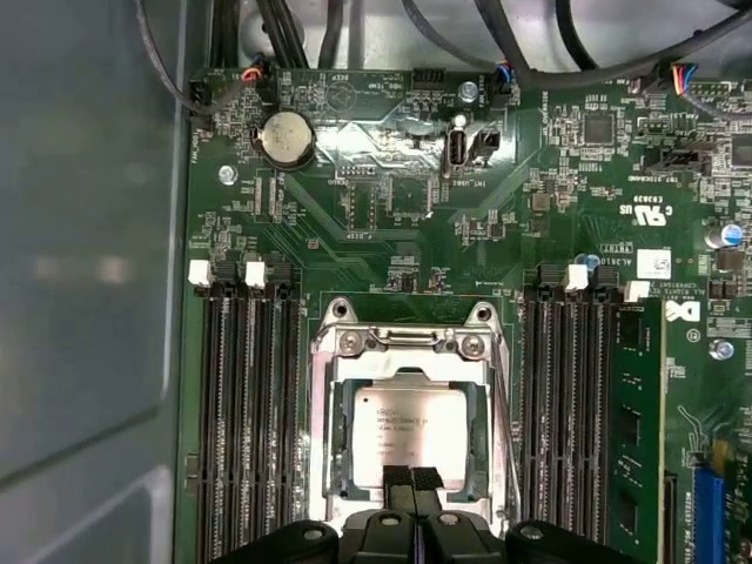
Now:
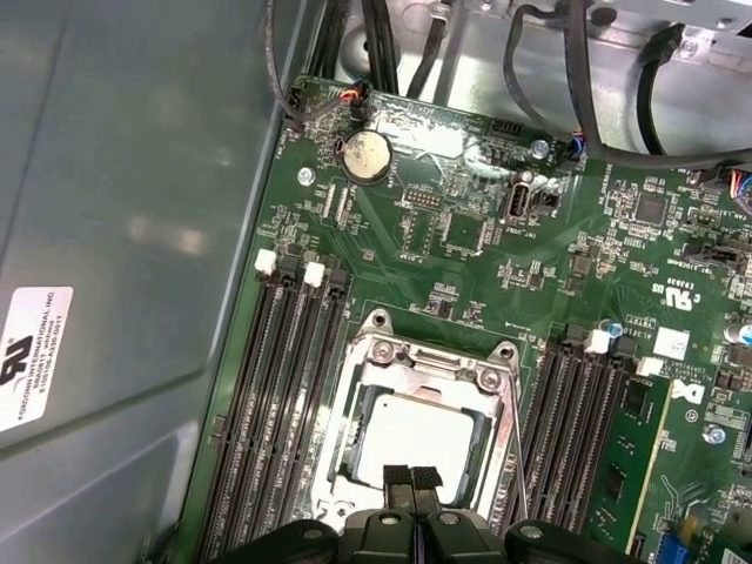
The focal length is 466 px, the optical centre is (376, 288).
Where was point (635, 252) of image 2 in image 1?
[593, 176]
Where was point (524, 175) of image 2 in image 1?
[457, 120]
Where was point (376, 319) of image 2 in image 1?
[337, 309]
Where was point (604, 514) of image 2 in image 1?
[627, 461]
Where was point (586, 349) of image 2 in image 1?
[566, 288]
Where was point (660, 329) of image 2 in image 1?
[639, 251]
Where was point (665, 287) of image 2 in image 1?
[633, 206]
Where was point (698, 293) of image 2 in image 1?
[669, 205]
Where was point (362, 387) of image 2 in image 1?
[337, 385]
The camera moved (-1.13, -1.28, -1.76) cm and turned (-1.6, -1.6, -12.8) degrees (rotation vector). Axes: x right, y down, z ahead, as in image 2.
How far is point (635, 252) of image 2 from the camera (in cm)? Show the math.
Same point in image 1: (593, 176)
Lens distortion: small
With the camera's turn undone = (593, 176) rotated by (1.6, 1.6, 12.8) degrees = (632, 214)
Shift in y = 214 − 252 = -38 px
Pixels from centre = 214 − 288 = -74 px
Depth = (focal length × move down − pixels from centre × move ahead) ÷ shift = (466 × (-1.28) − (-74) × (-1.76)) ÷ (-38) = (-596.48 − 130.24) ÷ (-38) = -726.72 ÷ (-38) = 19.1 cm
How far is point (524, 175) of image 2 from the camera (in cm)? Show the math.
Same point in image 1: (457, 120)
Lens distortion: small
With the camera's turn undone = (457, 120) rotated by (1.6, 1.6, 12.8) degrees = (509, 128)
Shift in y = 128 − 175 = -47 px
Pixels from centre = 128 − 288 = -160 px
Depth = (focal length × move down − pixels from centre × move ahead) ÷ shift = (466 × (-1.28) − (-160) × (-1.76)) ÷ (-47) = (-596.48 − 281.6) ÷ (-47) = -878.08 ÷ (-47) = 18.7 cm
